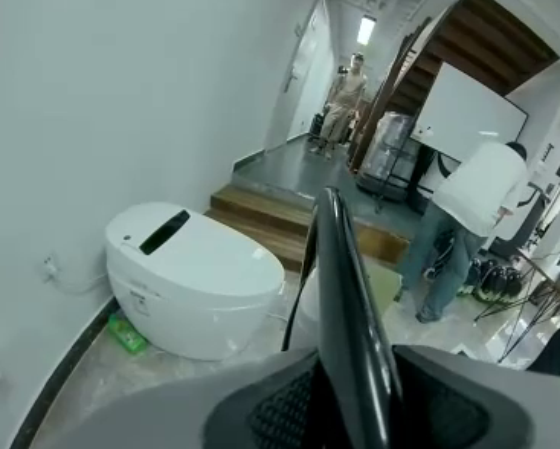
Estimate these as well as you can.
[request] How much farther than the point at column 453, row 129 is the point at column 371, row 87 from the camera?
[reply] Around 2.11 m
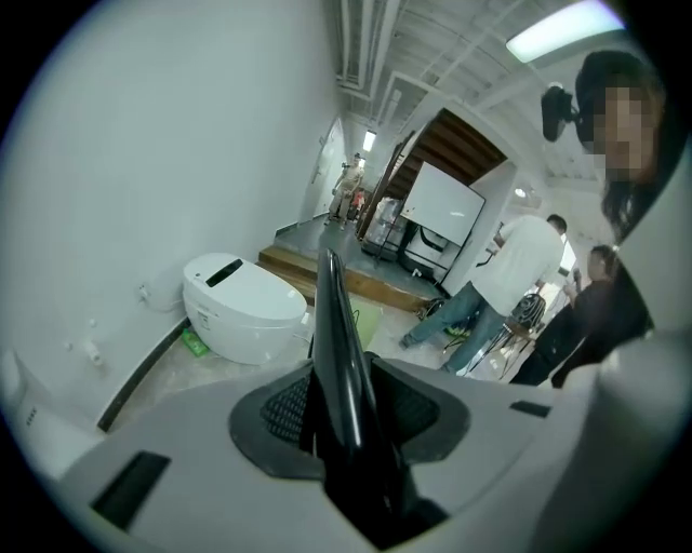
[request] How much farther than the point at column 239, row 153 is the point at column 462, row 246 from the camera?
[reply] Around 1.62 m
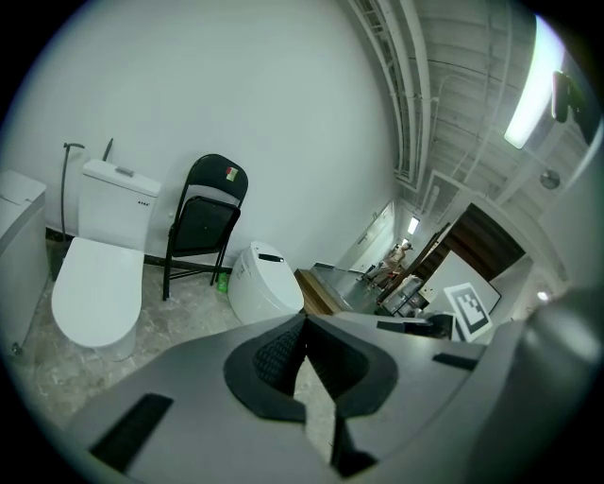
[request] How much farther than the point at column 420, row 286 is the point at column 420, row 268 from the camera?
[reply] Around 1.03 m
